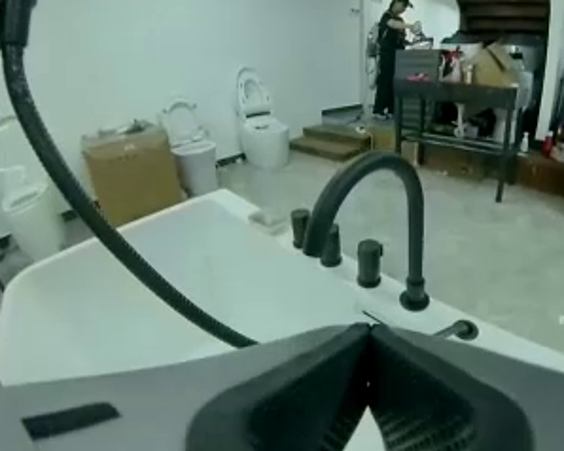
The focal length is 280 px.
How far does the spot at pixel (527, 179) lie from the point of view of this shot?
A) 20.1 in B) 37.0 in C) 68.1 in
C
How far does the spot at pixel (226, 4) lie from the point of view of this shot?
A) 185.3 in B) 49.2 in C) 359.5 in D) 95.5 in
D
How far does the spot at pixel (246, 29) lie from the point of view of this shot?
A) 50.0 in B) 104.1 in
B
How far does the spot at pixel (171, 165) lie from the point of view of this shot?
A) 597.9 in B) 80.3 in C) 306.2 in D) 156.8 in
B
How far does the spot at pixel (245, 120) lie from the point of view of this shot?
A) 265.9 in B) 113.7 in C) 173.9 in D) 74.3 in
B
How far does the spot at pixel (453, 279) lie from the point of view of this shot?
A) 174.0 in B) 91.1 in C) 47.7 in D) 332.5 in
C
